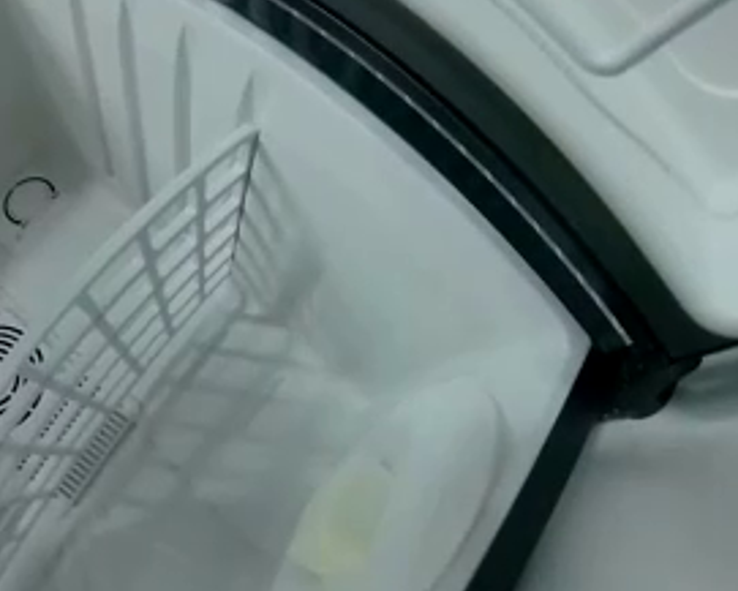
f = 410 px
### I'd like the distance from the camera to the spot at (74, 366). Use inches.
Depth: 6.9 in.

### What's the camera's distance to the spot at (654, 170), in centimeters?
Looks like 8.6 cm.

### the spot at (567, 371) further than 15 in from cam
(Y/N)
N

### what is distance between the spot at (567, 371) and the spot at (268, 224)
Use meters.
Straight line: 0.179 m.

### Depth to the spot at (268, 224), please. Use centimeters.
Somewhere near 24.6 cm.

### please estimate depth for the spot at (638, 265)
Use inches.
Close to 5.1 in.

